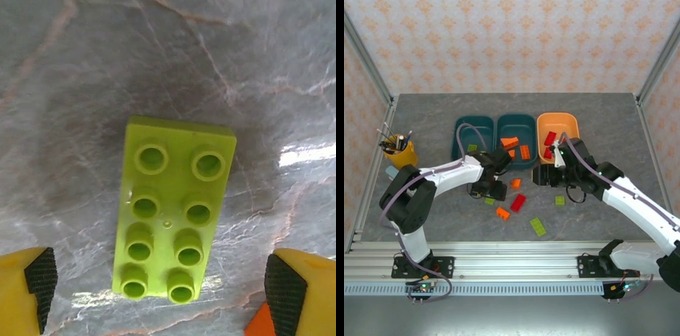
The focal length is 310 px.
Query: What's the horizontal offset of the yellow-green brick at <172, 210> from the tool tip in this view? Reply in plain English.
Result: The left-right offset of the yellow-green brick at <172, 210> with respect to the end effector is 4 mm right.
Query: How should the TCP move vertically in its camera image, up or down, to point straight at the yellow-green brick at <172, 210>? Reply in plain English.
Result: To line up on the yellow-green brick at <172, 210>, the camera view shows the gripper should go up.
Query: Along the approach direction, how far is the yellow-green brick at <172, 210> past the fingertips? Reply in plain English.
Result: In the gripper's forward direction, the gap from the tips to the yellow-green brick at <172, 210> measures 9 mm.
